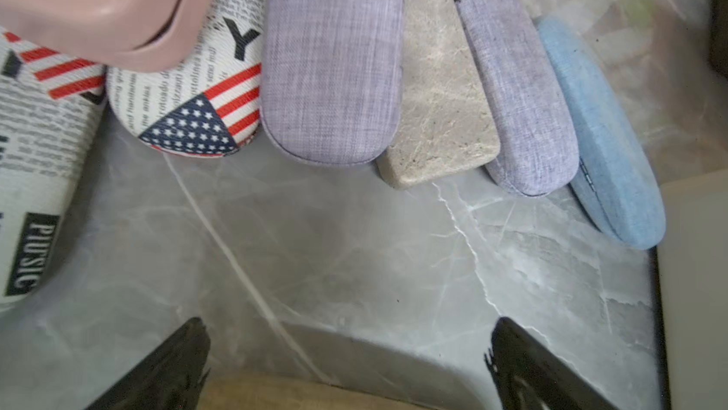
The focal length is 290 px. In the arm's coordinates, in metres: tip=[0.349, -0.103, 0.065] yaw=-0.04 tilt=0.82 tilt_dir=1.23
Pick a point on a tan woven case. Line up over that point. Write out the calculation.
Tan woven case: at (316, 407)
Where the gripper would land: (316, 313)
Error right in the image ≈ -0.004 m
Error up in the image ≈ -0.028 m
Image right, in the arm's axes = (cos(yaw), sin(yaw)) = (cos(-0.04), sin(-0.04)) = (0.999, -0.040)
Image up, in the arm's axes = (-sin(yaw), cos(yaw)) = (0.040, 0.999)
Move = error right * image right + error up * image up = -0.004 * (0.999, -0.040) + (-0.028) * (0.040, 0.999) = (-0.005, -0.028) m
Goal = tip + move = (0.349, -0.103) + (-0.005, -0.028) = (0.344, -0.131) m
Distance to move = sqrt((-0.005)^2 + (-0.028)^2) = 0.028 m
Lined up already (within 0.02 m)? 0.028 >= 0.02, so no
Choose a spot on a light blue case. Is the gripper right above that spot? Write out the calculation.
Light blue case: at (603, 139)
Where the gripper would land: (316, 313)
Error right in the image ≈ 0.174 m
Error up in the image ≈ 0.092 m
Image right, in the arm's axes = (cos(yaw), sin(yaw)) = (cos(-0.04), sin(-0.04)) = (0.999, -0.040)
Image up, in the arm's axes = (-sin(yaw), cos(yaw)) = (0.040, 0.999)
Move = error right * image right + error up * image up = 0.174 * (0.999, -0.040) + 0.092 * (0.040, 0.999) = (0.178, 0.085) m
Goal = tip + move = (0.349, -0.103) + (0.178, 0.085) = (0.527, -0.018) m
Distance to move = sqrt(0.178^2 + 0.085^2) = 0.197 m
Lined up (within 0.02 m)? 0.197 >= 0.02, so no
